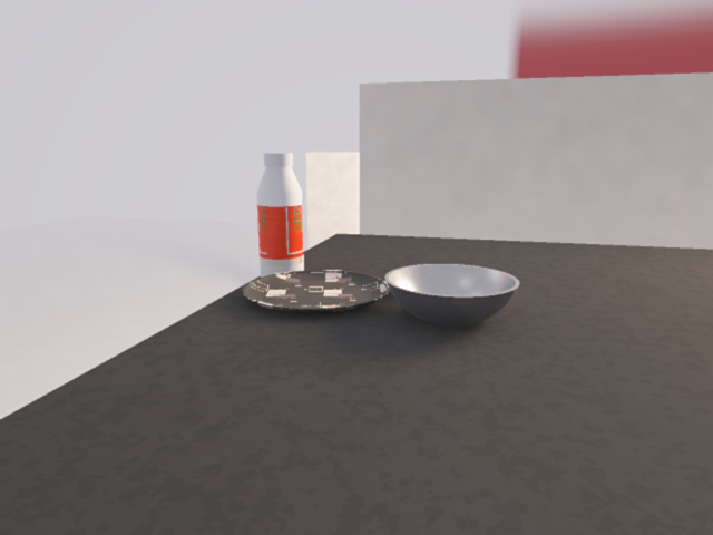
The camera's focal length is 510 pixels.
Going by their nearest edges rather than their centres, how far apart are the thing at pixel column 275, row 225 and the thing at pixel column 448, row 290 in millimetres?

137

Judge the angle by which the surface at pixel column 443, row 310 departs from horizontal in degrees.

57

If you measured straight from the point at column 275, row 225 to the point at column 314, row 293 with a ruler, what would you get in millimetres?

93

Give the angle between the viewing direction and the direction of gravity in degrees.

77

